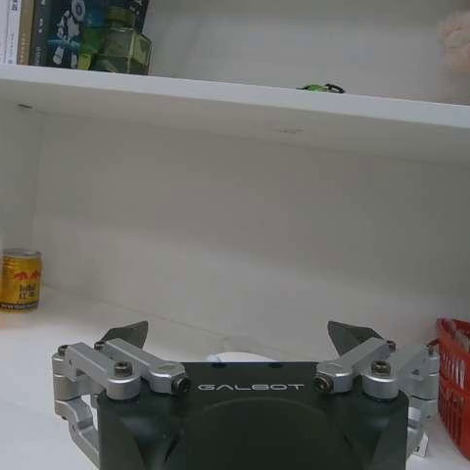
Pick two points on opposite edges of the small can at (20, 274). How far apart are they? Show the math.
Actual size ≈ 9.7 cm
Opposite edges: (18, 311), (23, 248)
Size in the image = √((23 - 18)² + (311 - 248)²) = 63 px
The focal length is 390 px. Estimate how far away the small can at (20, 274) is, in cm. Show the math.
Distance = focal length × actual size / size in the image = 390 × 9.7 / 63 = 60.0 cm
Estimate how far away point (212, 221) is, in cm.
63.7
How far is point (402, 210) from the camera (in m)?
0.552
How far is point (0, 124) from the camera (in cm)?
63.0
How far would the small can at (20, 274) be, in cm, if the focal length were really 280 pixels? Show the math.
Distance = focal length × actual size / size in the image = 280 × 9.7 / 63 = 43.1 cm
